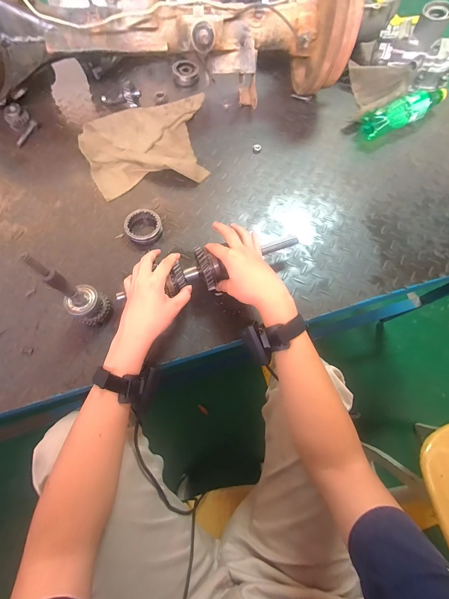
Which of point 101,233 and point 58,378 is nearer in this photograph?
point 58,378

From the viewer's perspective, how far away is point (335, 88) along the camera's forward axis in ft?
2.33

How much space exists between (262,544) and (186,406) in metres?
0.54

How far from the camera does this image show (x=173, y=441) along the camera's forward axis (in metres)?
0.90

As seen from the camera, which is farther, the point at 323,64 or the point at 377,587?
the point at 323,64

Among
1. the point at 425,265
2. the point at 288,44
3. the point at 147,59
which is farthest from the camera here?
the point at 147,59

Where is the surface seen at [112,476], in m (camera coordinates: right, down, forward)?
(-0.141, 0.223, 0.326)

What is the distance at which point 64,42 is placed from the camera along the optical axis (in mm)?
516

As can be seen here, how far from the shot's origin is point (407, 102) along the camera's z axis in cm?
61.2

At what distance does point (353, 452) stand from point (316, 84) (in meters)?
0.75

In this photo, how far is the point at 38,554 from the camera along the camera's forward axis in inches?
10.50

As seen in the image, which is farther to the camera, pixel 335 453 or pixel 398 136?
pixel 398 136

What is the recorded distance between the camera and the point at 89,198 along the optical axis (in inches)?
21.71

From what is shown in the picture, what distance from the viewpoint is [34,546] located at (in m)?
0.27

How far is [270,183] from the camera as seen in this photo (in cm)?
57.7

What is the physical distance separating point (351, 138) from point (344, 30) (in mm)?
203

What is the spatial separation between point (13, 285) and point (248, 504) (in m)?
0.62

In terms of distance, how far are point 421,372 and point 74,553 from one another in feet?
4.59

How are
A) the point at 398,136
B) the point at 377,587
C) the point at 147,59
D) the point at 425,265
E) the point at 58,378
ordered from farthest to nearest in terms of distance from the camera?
the point at 147,59 > the point at 398,136 > the point at 425,265 > the point at 58,378 > the point at 377,587

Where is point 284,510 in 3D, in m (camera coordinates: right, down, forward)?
(0.095, 0.337, 0.413)

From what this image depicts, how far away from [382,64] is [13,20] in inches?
32.73

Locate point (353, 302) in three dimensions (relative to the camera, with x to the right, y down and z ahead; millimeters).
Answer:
(243, 6, 484)

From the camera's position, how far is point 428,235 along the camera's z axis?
0.54 m
